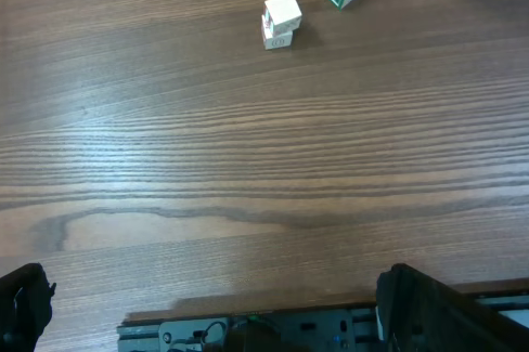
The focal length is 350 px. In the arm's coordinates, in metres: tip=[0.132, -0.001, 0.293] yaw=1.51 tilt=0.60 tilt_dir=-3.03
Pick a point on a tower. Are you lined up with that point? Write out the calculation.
Tower: at (282, 22)
Spot straight below the gripper: (251, 224)
Error right in the picture ≈ 0.034 m
Error up in the picture ≈ 0.208 m
Picture right, in the arm's axes = (cos(yaw), sin(yaw)) = (cos(1.51), sin(1.51)) = (0.061, 0.998)
Picture up, in the arm's axes = (-sin(yaw), cos(yaw)) = (-0.998, 0.061)
Move = error right × picture right + error up × picture up = 0.034 × (0.061, 0.998) + 0.208 × (-0.998, 0.061) = (-0.206, 0.047) m
New position = tip + move = (0.132, -0.001) + (-0.206, 0.047) = (-0.074, 0.046) m
Length of the move = √((-0.206)² + 0.047²) = 0.211 m
Lined up (within 0.02 m)? 0.211 ≥ 0.02, so no
